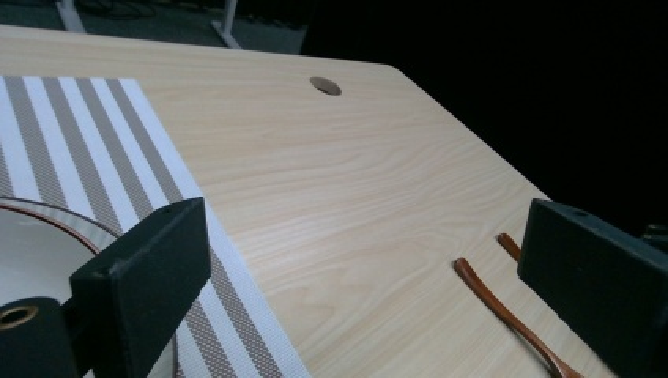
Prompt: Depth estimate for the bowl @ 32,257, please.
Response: 12.8 centimeters

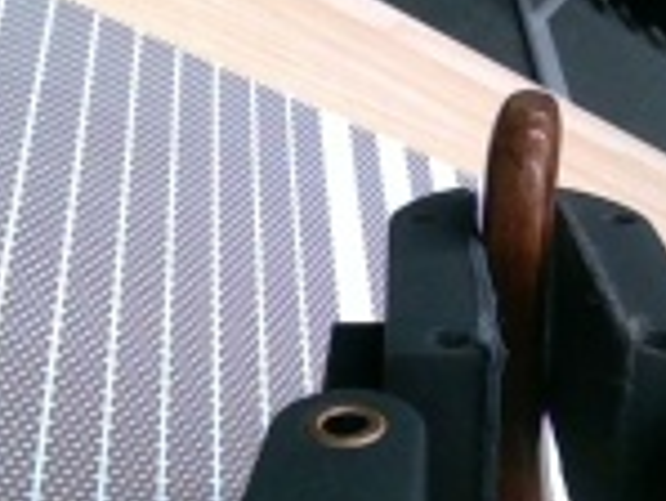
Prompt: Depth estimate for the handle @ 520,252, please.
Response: 9.5 centimeters

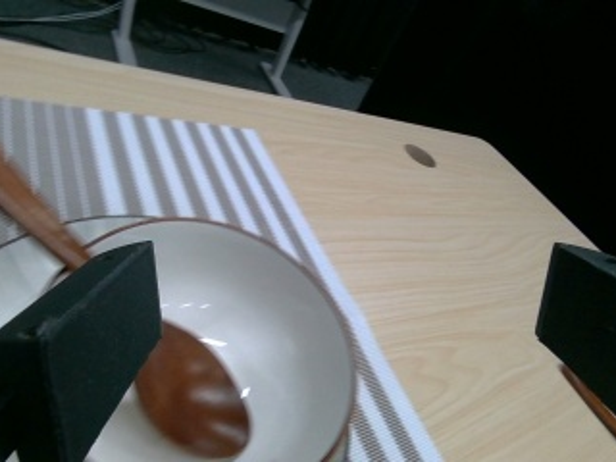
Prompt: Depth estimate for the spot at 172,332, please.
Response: 17.8 centimeters

